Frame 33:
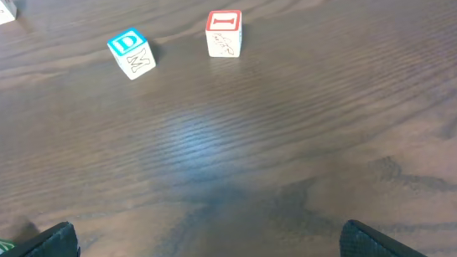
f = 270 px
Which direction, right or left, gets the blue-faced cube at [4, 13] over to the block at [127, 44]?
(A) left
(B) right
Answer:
B
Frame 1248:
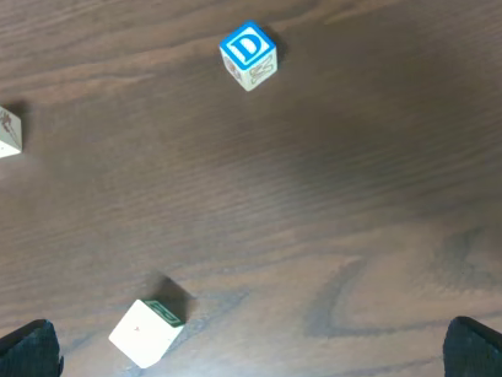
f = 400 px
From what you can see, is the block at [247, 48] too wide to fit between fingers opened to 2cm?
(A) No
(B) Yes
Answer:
B
